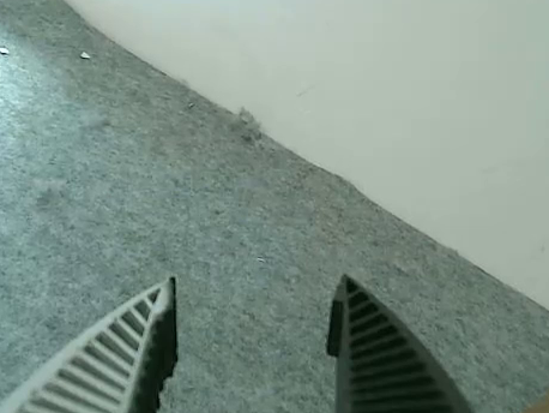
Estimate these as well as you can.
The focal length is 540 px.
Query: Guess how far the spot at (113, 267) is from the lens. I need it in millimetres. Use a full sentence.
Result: The spot at (113, 267) appears at a camera distance of 320 mm.
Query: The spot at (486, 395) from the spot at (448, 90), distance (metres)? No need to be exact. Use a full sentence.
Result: Going straight from the spot at (486, 395) to the spot at (448, 90) covers 0.22 m.
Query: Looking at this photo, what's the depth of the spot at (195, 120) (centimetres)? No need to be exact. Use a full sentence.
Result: From the viewpoint of this photo, the spot at (195, 120) is 49 cm away.
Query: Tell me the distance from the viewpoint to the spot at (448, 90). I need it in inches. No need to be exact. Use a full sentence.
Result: The camera sees the spot at (448, 90) at a depth of 17 in.
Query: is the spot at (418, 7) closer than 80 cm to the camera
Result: yes
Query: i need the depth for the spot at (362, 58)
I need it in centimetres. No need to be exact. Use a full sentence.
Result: From where the picture was taken, the spot at (362, 58) is about 45 cm away.
